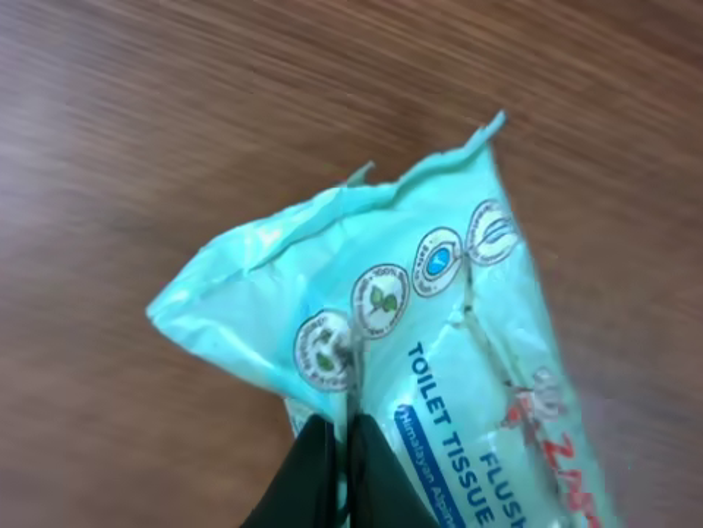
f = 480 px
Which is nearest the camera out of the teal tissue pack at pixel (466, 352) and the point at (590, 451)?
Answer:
The teal tissue pack at pixel (466, 352).
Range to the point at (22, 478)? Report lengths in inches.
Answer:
4.3 in.
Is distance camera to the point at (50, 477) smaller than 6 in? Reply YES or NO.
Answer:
YES.
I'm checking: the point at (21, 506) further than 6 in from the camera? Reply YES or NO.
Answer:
NO.
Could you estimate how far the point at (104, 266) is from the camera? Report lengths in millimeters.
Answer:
114 mm.
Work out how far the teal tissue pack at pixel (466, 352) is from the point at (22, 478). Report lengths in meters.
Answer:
0.108 m.
